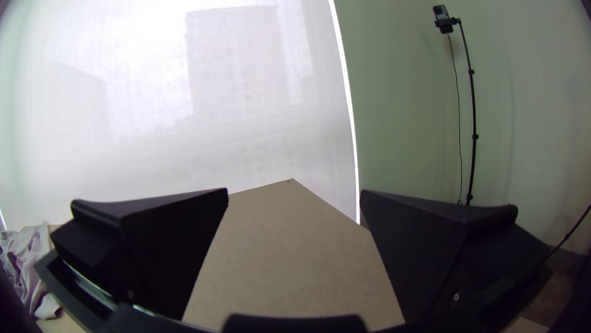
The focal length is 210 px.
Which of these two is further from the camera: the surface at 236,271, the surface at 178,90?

The surface at 178,90.

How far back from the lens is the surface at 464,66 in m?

Around 0.935 meters.

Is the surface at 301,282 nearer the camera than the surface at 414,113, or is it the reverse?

The surface at 301,282.

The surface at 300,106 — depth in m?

Around 0.646 meters.

